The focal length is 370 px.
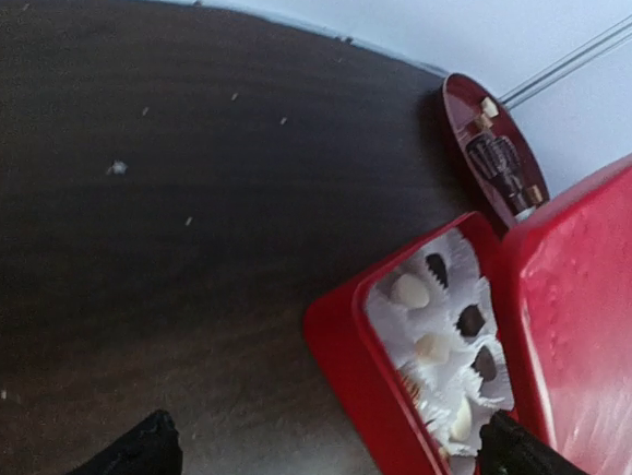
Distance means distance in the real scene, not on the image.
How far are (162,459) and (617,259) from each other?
0.597 feet

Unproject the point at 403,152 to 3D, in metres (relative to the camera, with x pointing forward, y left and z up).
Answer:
(0.369, -0.090, 0.089)

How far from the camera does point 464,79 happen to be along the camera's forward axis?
508 mm

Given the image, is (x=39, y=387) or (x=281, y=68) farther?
(x=281, y=68)

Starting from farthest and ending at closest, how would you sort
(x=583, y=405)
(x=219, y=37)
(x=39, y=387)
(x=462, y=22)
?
(x=462, y=22)
(x=219, y=37)
(x=39, y=387)
(x=583, y=405)

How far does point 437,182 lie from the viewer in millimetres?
387

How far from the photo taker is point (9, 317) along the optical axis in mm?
137

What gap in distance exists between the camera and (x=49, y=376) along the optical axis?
0.139 meters

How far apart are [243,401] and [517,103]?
0.822 metres

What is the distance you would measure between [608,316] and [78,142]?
289mm

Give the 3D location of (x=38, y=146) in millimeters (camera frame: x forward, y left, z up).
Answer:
(171, 164, 54)

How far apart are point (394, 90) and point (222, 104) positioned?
235 mm

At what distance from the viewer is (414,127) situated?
40.2cm

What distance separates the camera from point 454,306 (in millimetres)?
287

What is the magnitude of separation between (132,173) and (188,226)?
4.8cm

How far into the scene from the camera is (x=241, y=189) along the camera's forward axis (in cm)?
24.3

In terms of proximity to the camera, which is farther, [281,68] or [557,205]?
[281,68]

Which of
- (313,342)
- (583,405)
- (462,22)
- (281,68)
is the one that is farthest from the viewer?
(462,22)

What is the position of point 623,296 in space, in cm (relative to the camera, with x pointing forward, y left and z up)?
(12.1, -13.5, -2.5)

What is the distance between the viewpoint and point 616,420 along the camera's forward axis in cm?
11.6

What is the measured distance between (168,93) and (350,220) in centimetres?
16.9

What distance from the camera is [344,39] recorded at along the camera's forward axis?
0.429 m

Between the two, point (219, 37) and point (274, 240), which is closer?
point (274, 240)
